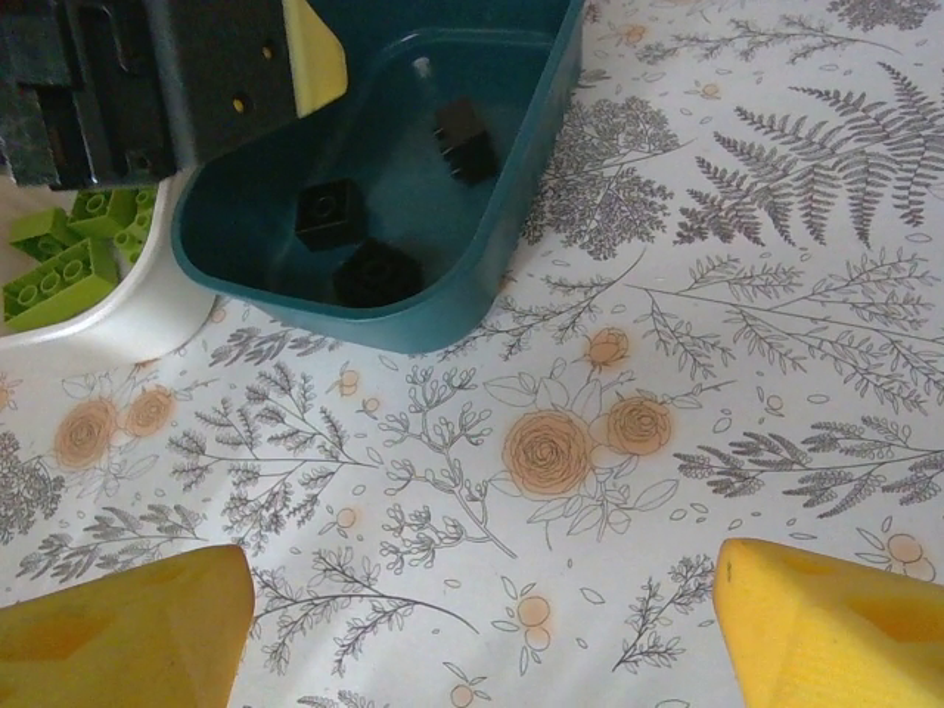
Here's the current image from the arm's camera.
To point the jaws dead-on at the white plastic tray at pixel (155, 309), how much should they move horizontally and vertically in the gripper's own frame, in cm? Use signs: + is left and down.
[16.2, 3.0]
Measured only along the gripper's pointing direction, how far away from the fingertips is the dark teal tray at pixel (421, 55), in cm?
35.0
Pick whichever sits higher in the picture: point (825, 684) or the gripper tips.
the gripper tips
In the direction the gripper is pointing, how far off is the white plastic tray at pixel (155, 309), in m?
0.204
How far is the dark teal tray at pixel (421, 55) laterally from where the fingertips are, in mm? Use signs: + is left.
34
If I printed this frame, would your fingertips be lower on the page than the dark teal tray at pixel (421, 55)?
yes
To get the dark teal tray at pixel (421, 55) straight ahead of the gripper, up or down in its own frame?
up
